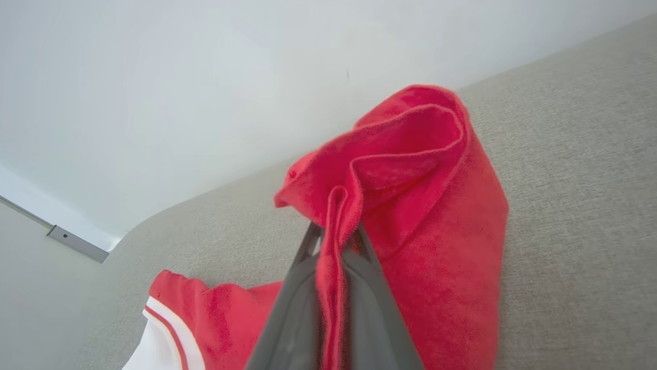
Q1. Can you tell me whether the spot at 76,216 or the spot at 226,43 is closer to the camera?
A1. The spot at 226,43

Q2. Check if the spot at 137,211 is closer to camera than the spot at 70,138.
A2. No

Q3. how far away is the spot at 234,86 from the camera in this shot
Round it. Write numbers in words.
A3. Twenty-one inches

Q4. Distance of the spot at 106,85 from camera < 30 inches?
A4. Yes

